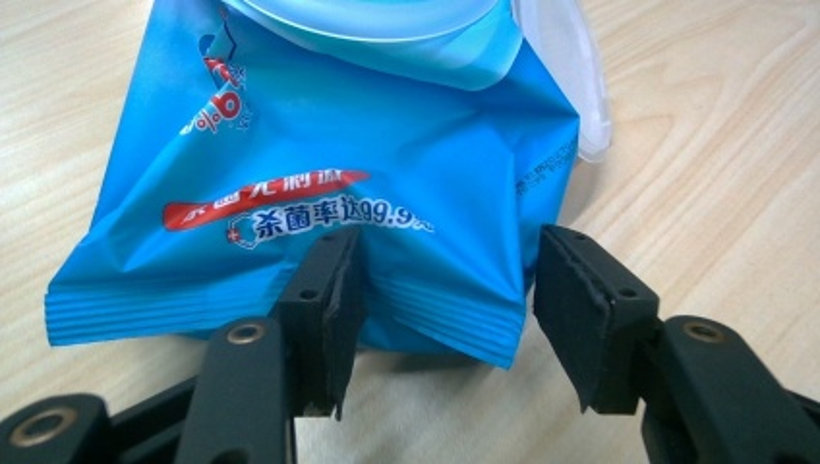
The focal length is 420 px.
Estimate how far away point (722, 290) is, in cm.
13.2
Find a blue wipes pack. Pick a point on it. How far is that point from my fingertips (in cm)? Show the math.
Where the fingertips would meet: at (446, 259), depth ≈ 11.4 cm
Blue wipes pack: at (294, 136), depth ≈ 9.2 cm
Ahead = object depth − fingertip depth = 9.2 − 11.4 = -2.2 cm
Right of the fingertips ≈ -3.5 cm
Down from the fingertips ≈ -2.9 cm
Straight-line distance = √(ahead² + right² + down²) = √((-2.2)² + (-3.5)² + (-2.9)²) = 5.0 cm
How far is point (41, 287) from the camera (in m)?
0.136
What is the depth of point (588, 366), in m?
0.074
